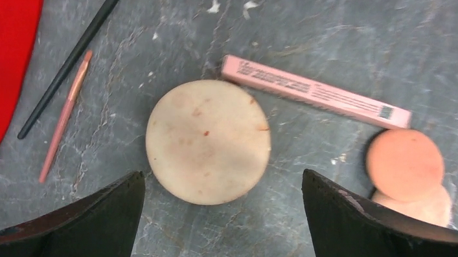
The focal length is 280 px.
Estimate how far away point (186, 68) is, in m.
0.200
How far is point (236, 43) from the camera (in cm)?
19.8
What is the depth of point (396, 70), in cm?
20.1
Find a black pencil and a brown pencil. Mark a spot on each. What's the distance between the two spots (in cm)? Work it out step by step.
Black pencil: at (111, 0), depth: about 19.0 cm
Brown pencil: at (81, 72), depth: about 19.6 cm
Offset in the image plane: about 5.3 cm
Depth offset = 19.6 - 19.0 = 0.6 cm
Distance = sqrt(offset in the image plane^2 + depth offset^2) = sqrt(5.3^2 + 0.6^2) = 5.3 cm
